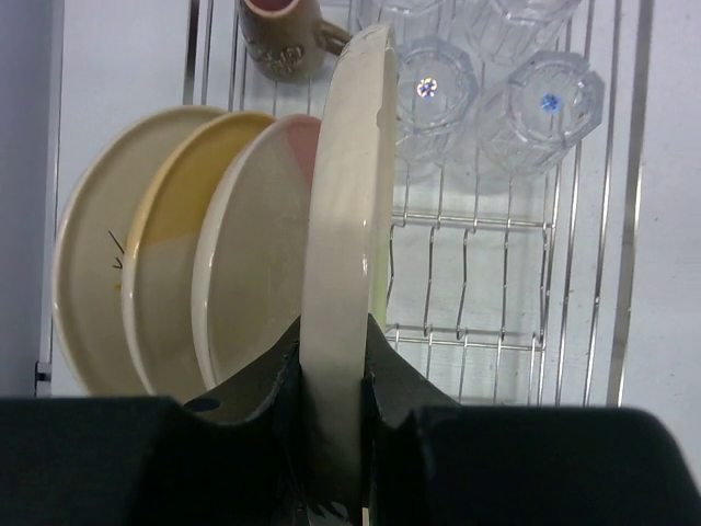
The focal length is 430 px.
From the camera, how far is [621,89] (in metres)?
0.389

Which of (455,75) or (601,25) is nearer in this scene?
(455,75)

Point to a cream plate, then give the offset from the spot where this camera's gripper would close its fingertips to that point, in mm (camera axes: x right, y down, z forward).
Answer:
(348, 219), offset (6, -34, -56)

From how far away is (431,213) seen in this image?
39.2 centimetres

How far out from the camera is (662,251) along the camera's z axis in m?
0.396

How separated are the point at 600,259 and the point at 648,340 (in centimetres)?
9.1

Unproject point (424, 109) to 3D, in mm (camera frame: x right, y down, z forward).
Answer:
(44, -104, 282)

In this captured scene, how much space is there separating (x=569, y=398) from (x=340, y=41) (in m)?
0.376

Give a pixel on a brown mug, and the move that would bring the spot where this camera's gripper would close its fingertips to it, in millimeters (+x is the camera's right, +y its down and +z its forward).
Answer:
[279, 38], offset (-46, -183, 147)

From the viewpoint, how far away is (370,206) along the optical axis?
0.093 m

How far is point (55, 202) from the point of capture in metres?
0.393

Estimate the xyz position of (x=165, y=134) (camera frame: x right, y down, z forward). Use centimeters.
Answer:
(-10.7, -7.3, 23.6)

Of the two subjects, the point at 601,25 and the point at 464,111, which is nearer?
the point at 464,111

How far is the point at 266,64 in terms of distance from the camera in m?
0.330

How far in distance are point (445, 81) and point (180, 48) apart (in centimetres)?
25.8

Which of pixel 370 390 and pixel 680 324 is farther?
pixel 680 324

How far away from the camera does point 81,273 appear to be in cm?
20.1

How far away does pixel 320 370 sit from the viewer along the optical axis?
9.3cm

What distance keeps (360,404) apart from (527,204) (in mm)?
351
